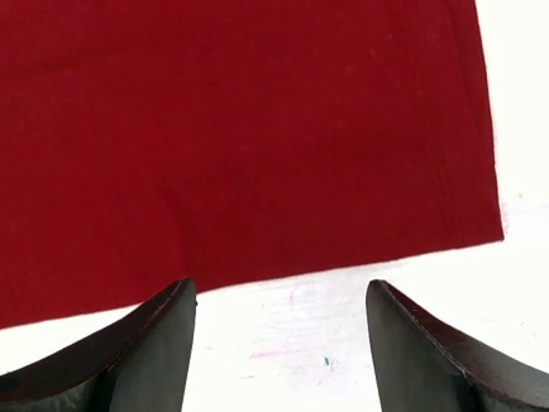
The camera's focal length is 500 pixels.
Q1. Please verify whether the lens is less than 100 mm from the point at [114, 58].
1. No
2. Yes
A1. 1.

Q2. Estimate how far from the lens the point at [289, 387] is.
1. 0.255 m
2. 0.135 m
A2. 1.

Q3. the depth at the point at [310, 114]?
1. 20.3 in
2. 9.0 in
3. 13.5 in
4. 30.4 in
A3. 2.

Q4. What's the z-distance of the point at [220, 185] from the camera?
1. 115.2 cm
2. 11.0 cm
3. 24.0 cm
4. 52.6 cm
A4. 3.

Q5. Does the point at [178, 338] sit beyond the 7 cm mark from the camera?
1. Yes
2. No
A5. 1.

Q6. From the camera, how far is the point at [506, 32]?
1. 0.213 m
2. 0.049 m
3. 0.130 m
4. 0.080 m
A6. 1.

